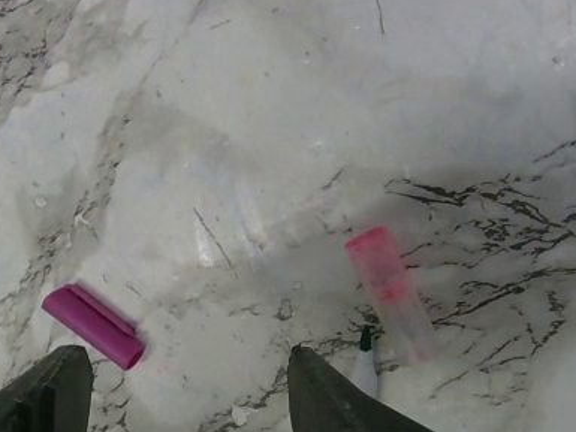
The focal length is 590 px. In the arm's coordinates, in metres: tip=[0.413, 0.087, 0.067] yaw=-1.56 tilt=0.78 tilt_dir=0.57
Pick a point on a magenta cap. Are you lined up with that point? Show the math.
Magenta cap: at (95, 326)
Going straight down, the gripper lands at: (265, 313)
Offset right in the image ~ -0.063 m
Offset up in the image ~ -0.010 m
Image right, in the arm's axes = (cos(yaw), sin(yaw)) = (cos(-1.56), sin(-1.56)) = (0.011, -1.000)
Image up, in the arm's axes = (-sin(yaw), cos(yaw)) = (1.000, 0.011)
Move = offset right * image right + offset up * image up = -0.063 * (0.011, -1.000) + (-0.010) * (1.000, 0.011) = (-0.011, 0.063) m
Goal = tip + move = (0.413, 0.087) + (-0.011, 0.063) = (0.402, 0.150) m
Distance to move = sqrt((-0.011)**2 + 0.063**2) = 0.064 m
Lined up (within 0.02 m)? 0.064 >= 0.02, so no
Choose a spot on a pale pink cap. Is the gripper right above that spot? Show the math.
Pale pink cap: at (386, 284)
Going straight down, the gripper lands at: (265, 313)
Offset right in the image ~ 0.039 m
Offset up in the image ~ 0.013 m
Image right, in the arm's axes = (cos(yaw), sin(yaw)) = (cos(-1.56), sin(-1.56)) = (0.011, -1.000)
Image up, in the arm's axes = (-sin(yaw), cos(yaw)) = (1.000, 0.011)
Move = offset right * image right + offset up * image up = 0.039 * (0.011, -1.000) + 0.013 * (1.000, 0.011) = (0.013, -0.039) m
Goal = tip + move = (0.413, 0.087) + (0.013, -0.039) = (0.426, 0.048) m
Distance to move = sqrt(0.013**2 + (-0.039)**2) = 0.041 m
Lined up (within 0.02 m)? 0.041 >= 0.02, so no
